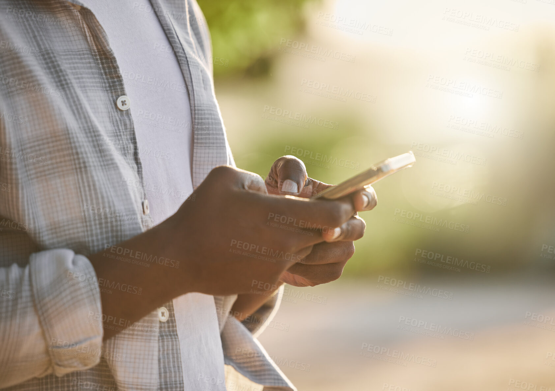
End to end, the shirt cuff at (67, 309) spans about 13.5 cm.
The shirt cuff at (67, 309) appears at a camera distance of 67.6 cm.
